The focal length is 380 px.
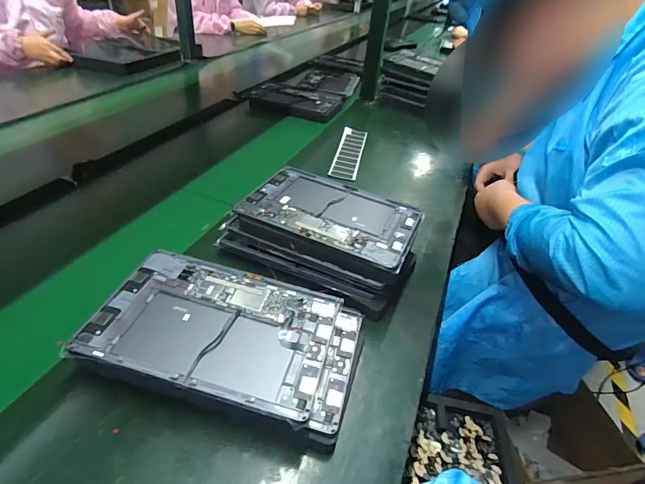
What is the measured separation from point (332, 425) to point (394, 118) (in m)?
1.01

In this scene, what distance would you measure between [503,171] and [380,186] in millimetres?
294

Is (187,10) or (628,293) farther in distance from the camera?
(187,10)

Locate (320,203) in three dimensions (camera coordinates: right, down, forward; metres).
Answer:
(-0.004, -0.062, 0.615)

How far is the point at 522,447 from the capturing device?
1168 millimetres

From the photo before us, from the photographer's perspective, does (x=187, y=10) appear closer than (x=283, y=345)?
No

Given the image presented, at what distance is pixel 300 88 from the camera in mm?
1218

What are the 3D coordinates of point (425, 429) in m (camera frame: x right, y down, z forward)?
(0.206, 0.377, 0.771)

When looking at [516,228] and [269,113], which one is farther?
[269,113]

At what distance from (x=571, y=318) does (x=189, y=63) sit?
1.38m

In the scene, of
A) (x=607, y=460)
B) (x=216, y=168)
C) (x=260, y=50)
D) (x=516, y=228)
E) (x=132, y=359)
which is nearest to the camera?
(x=132, y=359)

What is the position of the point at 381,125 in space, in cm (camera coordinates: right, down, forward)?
(17.2, -33.9, 111.3)

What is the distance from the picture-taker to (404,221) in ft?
1.95

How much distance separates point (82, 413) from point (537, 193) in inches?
29.66

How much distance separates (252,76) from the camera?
2147 mm

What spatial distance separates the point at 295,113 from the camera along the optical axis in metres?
1.11

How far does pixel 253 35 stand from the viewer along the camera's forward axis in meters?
1.88

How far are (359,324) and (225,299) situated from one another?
0.575ft

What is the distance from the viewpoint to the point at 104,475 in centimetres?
36.2

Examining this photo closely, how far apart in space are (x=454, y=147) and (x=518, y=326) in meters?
0.49

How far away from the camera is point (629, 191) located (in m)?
0.45

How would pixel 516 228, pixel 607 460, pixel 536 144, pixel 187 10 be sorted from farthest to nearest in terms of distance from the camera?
pixel 187 10
pixel 607 460
pixel 536 144
pixel 516 228

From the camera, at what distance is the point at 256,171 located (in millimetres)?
814
